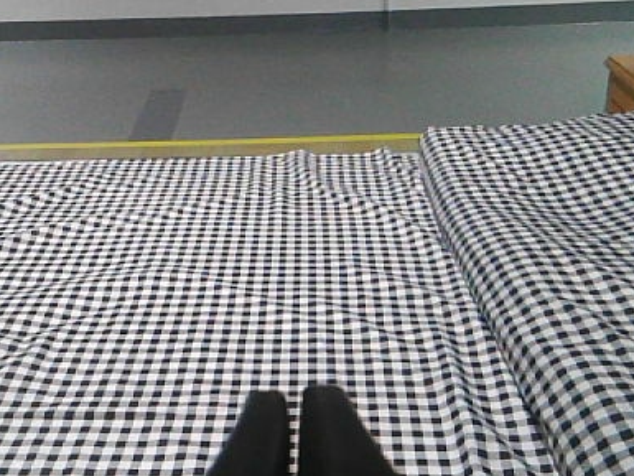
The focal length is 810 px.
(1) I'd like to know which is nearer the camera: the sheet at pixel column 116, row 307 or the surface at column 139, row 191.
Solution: the sheet at pixel column 116, row 307
